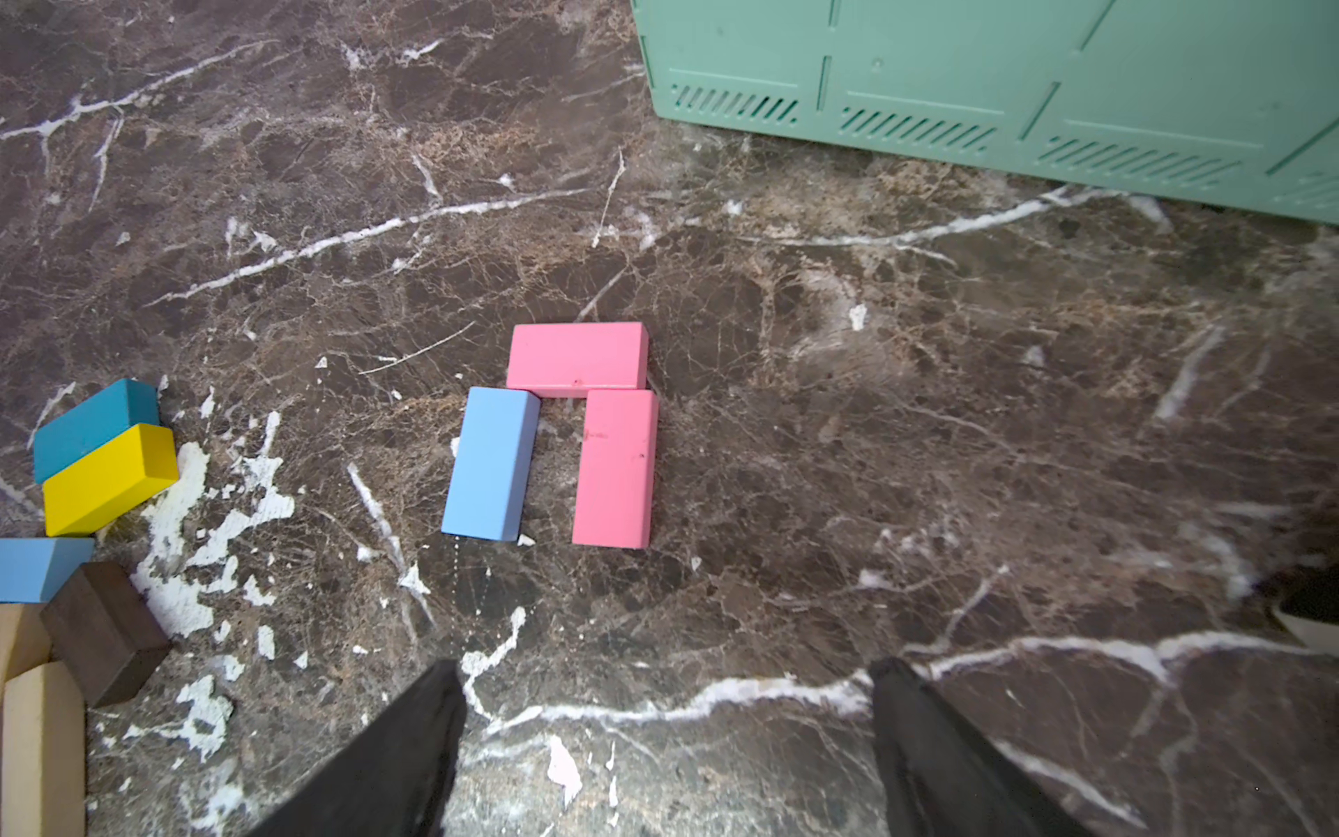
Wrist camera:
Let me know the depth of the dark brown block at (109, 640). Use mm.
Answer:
214 millimeters
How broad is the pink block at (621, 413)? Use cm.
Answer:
3.0 centimeters
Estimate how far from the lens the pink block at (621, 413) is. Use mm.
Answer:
196 millimeters
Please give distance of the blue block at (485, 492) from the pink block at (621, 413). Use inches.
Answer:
2.6 inches
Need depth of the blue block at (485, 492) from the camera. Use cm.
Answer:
19.9 centimeters
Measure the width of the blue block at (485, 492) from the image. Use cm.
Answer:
3.2 centimeters
